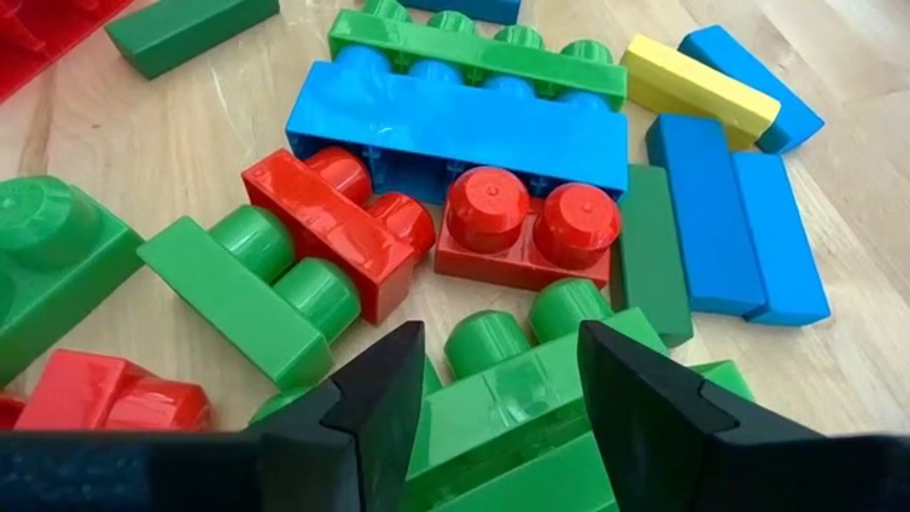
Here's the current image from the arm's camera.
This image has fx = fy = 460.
With pixel x growing to the right, is the x of the green block at (67, 243) minus the x of the long blue brick at (687, 141) positive or negative?
negative

For the shortest reach from an image edge to the long blue brick at (687, 141), should the arm enter from the left or right edge?
right

To bring the red two-stud block at (519, 242) horizontally closer to the green block at (67, 243), is moving it rightward in the image the wrong way?
yes

If you scatter-plot the objects' pixel coordinates on matplotlib's default y-up axes without inverting them, which of the green block at (67, 243) or the long blue brick at (687, 141) is plotted higher?
the green block

